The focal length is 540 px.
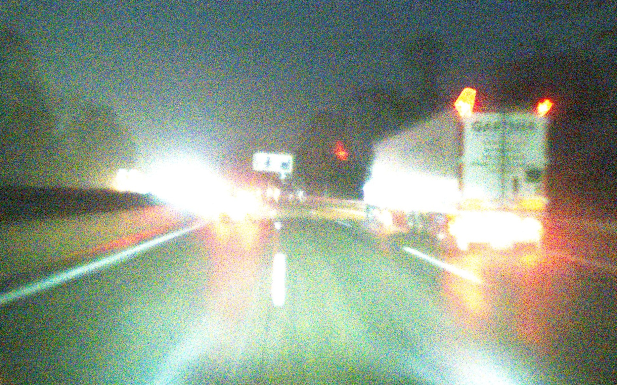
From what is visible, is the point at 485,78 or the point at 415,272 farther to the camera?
the point at 485,78

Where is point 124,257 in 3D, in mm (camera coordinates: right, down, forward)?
(-4548, 1530, 13471)

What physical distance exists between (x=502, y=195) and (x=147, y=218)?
1327cm

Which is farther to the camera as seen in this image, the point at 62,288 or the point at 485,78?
the point at 485,78

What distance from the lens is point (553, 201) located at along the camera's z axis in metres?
14.2

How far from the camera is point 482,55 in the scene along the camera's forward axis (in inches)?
545

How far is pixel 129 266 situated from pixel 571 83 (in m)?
10.5

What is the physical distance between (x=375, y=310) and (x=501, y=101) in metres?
8.76

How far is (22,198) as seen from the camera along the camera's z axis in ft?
46.3

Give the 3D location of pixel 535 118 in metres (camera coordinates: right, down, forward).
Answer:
(5.94, -1.85, 14.12)

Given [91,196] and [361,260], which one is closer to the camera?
[361,260]

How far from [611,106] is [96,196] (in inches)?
668

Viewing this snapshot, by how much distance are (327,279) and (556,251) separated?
7672 millimetres

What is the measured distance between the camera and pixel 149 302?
7887mm

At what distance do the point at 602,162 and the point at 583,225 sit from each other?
5.37ft

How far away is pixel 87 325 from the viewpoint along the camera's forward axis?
21.1 ft

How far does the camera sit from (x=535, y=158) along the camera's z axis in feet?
46.6

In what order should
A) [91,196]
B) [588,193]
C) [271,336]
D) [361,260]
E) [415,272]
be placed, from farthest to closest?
[91,196] > [588,193] > [361,260] > [415,272] > [271,336]

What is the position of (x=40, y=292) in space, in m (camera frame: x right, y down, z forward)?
(-4.31, 1.53, 8.76)

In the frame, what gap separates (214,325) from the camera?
644 cm

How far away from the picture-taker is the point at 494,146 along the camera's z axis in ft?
46.0

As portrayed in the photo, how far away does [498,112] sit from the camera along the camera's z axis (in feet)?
46.3

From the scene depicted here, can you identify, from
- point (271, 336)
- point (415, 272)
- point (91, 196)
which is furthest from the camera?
point (91, 196)
